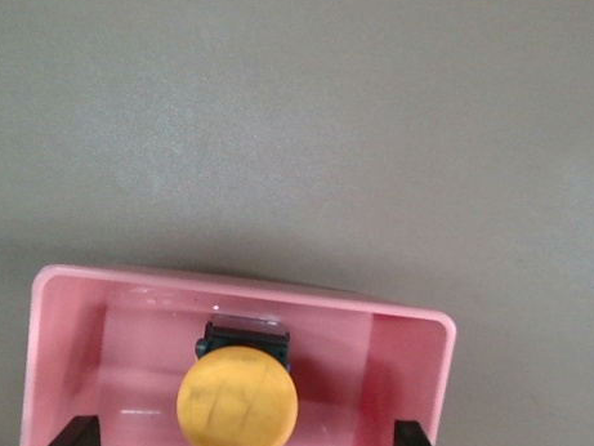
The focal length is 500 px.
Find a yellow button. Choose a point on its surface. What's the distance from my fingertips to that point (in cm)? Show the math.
Where the fingertips would meet: pixel (251, 432), depth ≈ 16.4 cm
Yellow button: pixel (239, 405), depth ≈ 15.8 cm
Forward = object depth - fingertip depth = 15.8 - 16.4 = -0.6 cm
Right of the fingertips ≈ -0.4 cm
Down from the fingertips ≈ -1.1 cm
Total distance = sqrt(forward^2 + right^2 + down^2) = sqrt((-0.6)^2 + (-0.4)^2 + (-1.1)^2) = 1.3 cm
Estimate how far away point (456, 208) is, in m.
0.25
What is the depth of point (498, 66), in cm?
24.3
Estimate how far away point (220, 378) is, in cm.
15.8
